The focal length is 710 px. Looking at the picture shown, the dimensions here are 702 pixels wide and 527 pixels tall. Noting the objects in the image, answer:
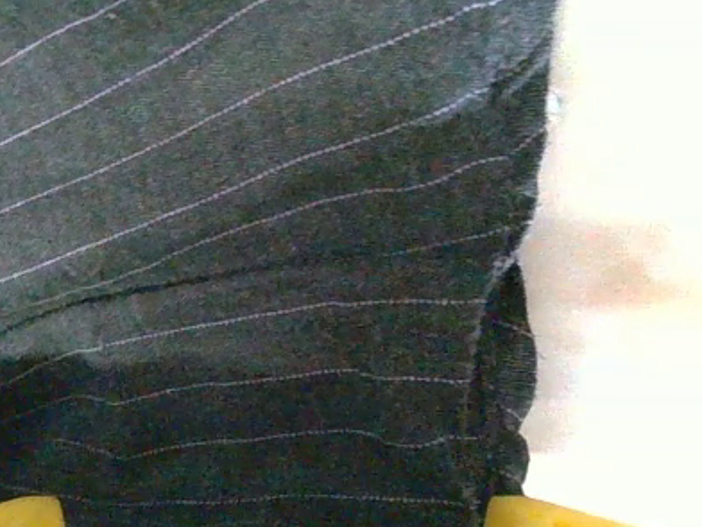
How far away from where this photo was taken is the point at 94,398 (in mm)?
128

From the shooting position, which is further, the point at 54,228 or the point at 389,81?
the point at 54,228

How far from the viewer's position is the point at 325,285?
0.117 m

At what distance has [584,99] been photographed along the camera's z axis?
10.3cm

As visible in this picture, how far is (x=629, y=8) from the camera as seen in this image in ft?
0.317

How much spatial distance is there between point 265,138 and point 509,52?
0.037 meters

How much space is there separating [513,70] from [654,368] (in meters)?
0.057

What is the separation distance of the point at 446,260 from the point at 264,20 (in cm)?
4.5

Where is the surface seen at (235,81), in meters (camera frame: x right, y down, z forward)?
(-0.017, -0.027, 0.105)

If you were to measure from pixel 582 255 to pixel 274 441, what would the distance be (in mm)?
59

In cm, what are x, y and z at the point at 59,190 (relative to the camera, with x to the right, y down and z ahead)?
(-5.1, -1.3, 11.9)

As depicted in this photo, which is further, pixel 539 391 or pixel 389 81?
pixel 539 391

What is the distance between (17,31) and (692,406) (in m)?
0.128

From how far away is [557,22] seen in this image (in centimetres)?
9.9

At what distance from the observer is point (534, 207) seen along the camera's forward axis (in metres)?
0.108

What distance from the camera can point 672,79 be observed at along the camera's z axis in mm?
100

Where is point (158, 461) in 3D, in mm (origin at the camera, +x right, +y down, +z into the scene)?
(-34, 35, 123)

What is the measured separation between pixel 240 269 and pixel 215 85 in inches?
1.24

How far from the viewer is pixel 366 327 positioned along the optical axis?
0.381 ft

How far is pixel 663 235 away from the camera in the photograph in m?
0.111
